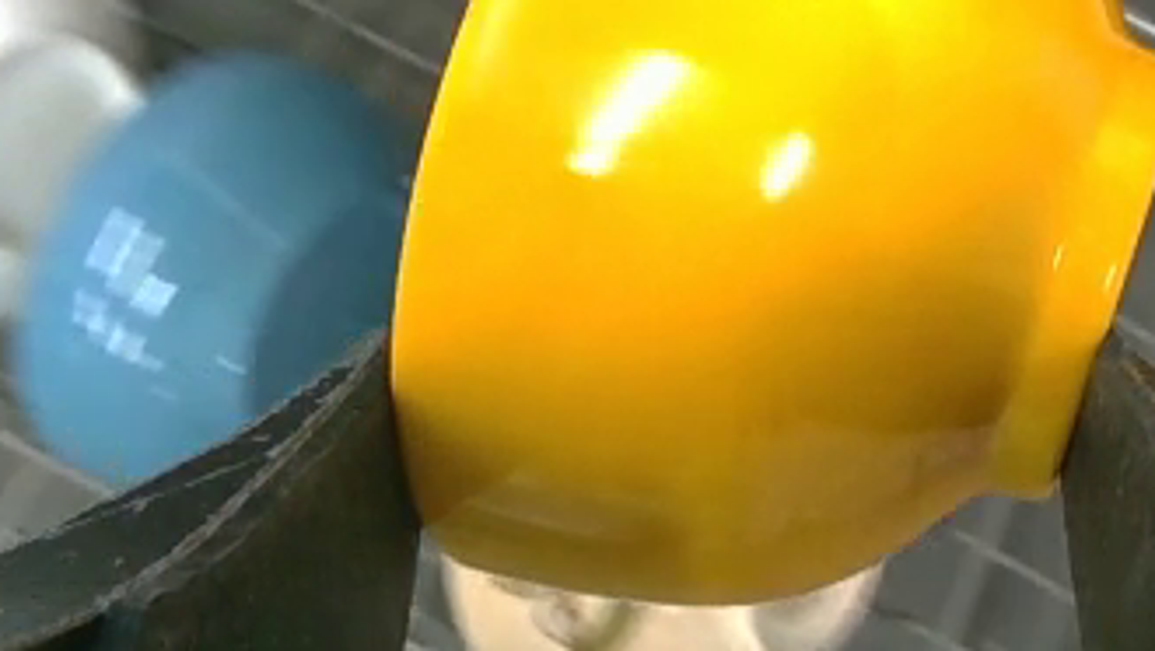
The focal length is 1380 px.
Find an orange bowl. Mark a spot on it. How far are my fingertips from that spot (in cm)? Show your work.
Where the fingertips would meet: at (753, 358), depth ≈ 14.9 cm
Orange bowl: at (757, 201), depth ≈ 11.6 cm
Forward = object depth - fingertip depth = 11.6 - 14.9 = -3.3 cm
Right of the fingertips ≈ 0.1 cm
Down from the fingertips ≈ -1.8 cm
Distance = √(forward² + right² + down²) = √((-3.3)² + 0.1² + (-1.8)²) = 3.8 cm
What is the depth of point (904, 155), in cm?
12.0
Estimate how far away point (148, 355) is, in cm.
30.2
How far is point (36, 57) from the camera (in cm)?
31.7
